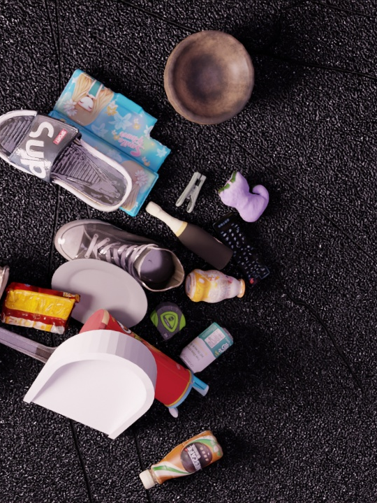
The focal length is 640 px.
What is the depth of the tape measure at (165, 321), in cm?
122.7
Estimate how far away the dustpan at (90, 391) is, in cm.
113.0
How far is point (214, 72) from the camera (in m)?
1.120
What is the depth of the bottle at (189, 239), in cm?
120.5
